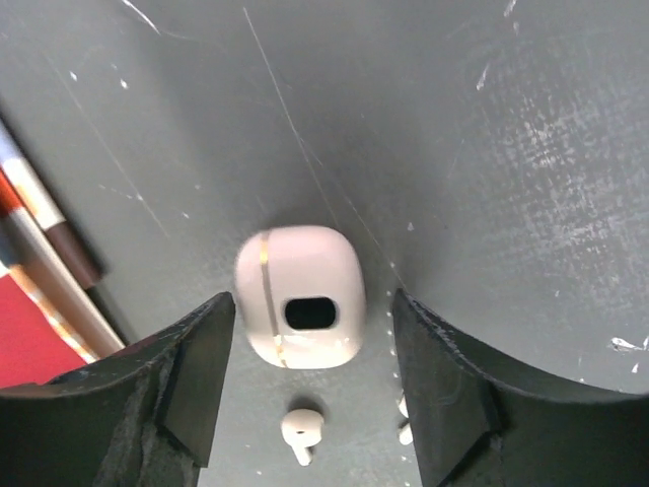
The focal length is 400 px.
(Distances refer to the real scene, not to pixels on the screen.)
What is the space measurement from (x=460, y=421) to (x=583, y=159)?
0.094 meters

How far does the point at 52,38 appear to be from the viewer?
145mm

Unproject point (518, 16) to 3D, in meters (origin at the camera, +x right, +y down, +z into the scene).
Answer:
(0.058, -0.068, 0.116)

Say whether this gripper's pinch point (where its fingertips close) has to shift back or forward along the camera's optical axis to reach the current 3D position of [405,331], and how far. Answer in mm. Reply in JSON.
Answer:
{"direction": "back", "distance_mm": 18}

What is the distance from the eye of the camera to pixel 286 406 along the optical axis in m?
0.178

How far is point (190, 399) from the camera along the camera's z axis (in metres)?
0.096

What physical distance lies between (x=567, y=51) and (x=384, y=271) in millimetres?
90

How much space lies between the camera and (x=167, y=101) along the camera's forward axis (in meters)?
0.145

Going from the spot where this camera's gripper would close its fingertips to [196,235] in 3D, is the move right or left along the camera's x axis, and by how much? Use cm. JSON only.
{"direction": "left", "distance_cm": 4.8}

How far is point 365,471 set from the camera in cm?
18.1

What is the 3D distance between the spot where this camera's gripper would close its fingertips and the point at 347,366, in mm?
36

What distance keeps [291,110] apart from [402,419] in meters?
0.132

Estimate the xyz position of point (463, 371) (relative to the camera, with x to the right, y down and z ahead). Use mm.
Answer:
(28, 25, 79)

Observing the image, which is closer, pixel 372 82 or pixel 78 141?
pixel 372 82

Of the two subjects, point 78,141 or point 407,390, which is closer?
point 407,390

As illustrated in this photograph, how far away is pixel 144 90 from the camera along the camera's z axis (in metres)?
0.145

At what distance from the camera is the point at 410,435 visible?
166 mm

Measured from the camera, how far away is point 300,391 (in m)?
0.174

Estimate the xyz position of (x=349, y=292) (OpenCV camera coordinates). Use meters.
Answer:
(0.008, 0.015, 0.134)

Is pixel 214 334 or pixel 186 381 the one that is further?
pixel 214 334

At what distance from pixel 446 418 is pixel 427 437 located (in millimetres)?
20

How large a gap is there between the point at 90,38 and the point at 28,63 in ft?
0.097

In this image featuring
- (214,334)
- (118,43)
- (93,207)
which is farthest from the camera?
(93,207)

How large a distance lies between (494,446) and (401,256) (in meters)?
0.086

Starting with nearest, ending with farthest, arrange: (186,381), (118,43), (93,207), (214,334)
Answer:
(186,381) → (214,334) → (118,43) → (93,207)

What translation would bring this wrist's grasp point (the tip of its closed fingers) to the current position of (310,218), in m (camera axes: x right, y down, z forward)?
(-0.001, -0.031, -0.001)

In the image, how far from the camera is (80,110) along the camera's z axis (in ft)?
0.500
